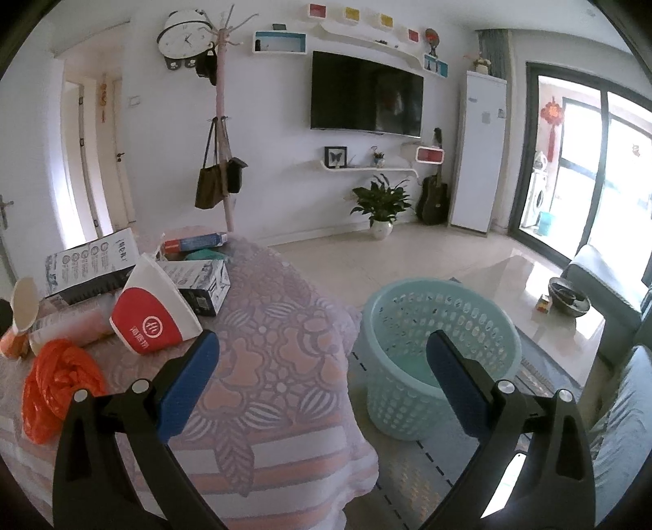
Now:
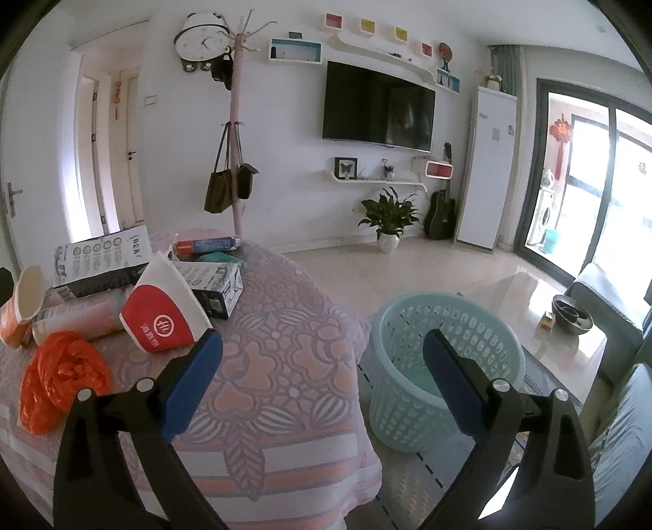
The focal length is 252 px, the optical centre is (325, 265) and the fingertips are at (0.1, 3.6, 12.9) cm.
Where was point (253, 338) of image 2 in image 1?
[240, 334]
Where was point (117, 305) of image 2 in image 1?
[108, 310]
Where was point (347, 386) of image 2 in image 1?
[334, 379]
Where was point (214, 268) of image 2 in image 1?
[200, 265]
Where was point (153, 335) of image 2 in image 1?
[143, 337]
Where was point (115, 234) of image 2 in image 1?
[103, 239]
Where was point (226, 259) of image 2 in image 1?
[212, 256]
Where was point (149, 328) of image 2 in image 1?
[139, 330]
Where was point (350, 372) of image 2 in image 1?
[337, 364]
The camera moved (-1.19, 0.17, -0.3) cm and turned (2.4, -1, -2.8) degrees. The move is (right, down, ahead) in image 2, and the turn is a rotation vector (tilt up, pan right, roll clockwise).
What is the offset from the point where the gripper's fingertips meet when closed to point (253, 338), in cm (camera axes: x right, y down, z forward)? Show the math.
In image 1: (240, 334)
Lens distortion: too large to triangulate
Depth ≈ 22.8 cm
Right of the camera ≈ -7.0 cm
Down from the camera ≈ 7.0 cm
From the fingertips = (right, down, depth) − fingertips = (-7.0, 7.0, 22.8) − (0.1, 3.6, 12.9) = (-7.1, 3.4, 9.9) cm
Is that point where the fingertips would close? no
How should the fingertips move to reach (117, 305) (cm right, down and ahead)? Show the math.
In image 1: (108, 310)
Lens distortion: too large to triangulate
Depth ≈ 19.6 cm
Right of the camera ≈ -22.1 cm
Down from the camera ≈ 4.3 cm
From the fingertips = (right, down, depth) − fingertips = (-22.1, 4.3, 19.6) − (0.1, 3.6, 12.9) = (-22.2, 0.7, 6.7) cm
Is that point where the fingertips would close? no
